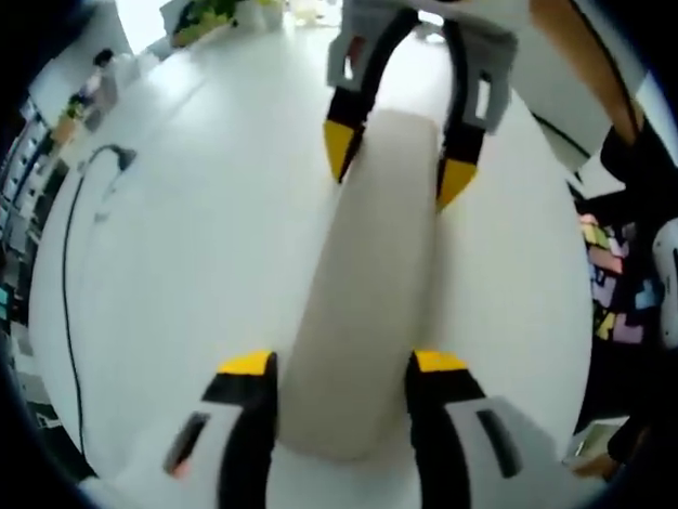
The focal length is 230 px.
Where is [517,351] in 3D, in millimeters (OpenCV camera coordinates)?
(126, 70, 113)

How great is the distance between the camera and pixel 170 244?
0.15 metres

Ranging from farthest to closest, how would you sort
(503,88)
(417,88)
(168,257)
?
(417,88), (168,257), (503,88)

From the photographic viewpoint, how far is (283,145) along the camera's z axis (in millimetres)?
178

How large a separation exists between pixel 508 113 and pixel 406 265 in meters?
0.32

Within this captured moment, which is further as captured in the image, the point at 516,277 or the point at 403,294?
the point at 516,277

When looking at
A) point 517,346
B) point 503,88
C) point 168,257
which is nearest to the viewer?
point 503,88

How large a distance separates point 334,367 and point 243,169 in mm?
165

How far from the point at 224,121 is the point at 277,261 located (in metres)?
0.19

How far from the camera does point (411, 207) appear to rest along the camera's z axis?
114mm

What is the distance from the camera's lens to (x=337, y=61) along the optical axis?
92 mm

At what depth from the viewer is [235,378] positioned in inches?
2.94

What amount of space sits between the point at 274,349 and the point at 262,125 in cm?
20.1

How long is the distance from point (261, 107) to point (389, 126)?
6.25 inches

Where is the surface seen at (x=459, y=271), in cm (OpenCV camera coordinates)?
(8.0, 1.1, 13.6)

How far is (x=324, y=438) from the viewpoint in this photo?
79mm

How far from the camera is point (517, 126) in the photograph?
7.82 inches

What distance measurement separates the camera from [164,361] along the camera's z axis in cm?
11.7

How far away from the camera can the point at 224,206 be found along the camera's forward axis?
0.16 metres

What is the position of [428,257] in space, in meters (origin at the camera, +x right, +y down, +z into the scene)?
(0.046, 0.001, 0.110)

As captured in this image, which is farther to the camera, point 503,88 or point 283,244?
point 283,244

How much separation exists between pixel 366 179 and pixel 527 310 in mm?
152

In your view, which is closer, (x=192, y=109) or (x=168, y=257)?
(x=168, y=257)
